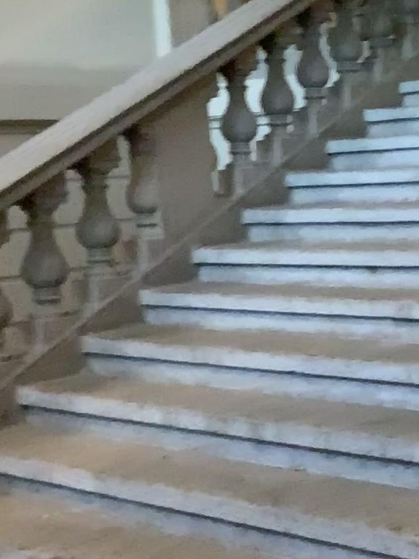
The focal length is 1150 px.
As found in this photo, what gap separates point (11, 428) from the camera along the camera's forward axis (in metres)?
4.41

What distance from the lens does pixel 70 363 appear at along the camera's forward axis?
4.77 meters

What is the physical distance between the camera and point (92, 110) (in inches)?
197

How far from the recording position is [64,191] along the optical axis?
4.87m

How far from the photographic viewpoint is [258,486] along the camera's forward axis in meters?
3.47

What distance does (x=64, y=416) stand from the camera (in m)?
4.34

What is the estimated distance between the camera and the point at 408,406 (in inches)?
138
